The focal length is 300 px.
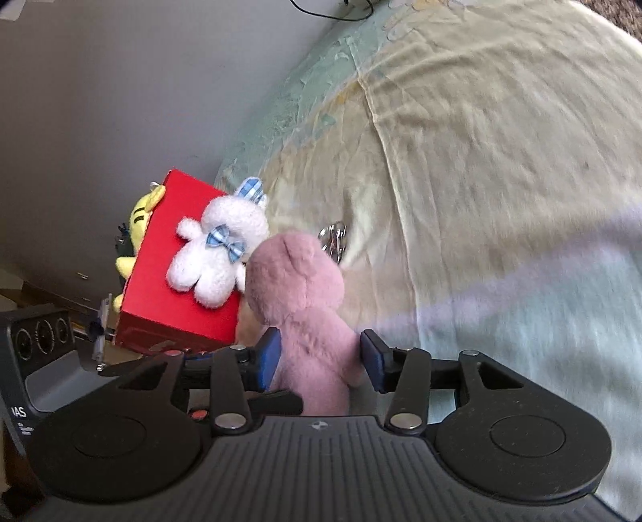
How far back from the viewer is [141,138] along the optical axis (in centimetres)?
69.0

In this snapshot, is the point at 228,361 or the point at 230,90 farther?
the point at 230,90

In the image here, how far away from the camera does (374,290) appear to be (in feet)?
0.551

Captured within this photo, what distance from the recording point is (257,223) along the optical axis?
291 millimetres

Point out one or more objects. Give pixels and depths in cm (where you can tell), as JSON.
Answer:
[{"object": "metal keyring", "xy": [334, 241]}, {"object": "yellow plush", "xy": [139, 225], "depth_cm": 28.1}]

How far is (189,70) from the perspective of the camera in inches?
21.02

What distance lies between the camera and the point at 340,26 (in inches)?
16.70

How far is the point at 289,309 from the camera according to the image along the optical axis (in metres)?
0.140

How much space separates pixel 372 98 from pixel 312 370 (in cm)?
23.6

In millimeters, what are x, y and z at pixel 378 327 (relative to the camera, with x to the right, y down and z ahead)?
(30, 35, 155)

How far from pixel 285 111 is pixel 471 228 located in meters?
0.431

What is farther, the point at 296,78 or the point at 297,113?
the point at 296,78

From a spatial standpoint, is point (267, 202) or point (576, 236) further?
point (267, 202)

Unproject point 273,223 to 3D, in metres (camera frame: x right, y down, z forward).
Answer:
(-0.054, -0.042, 0.320)

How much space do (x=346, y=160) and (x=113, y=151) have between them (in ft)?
2.811

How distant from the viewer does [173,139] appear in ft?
2.319

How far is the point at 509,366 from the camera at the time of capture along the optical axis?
92mm

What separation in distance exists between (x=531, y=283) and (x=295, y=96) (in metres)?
0.484
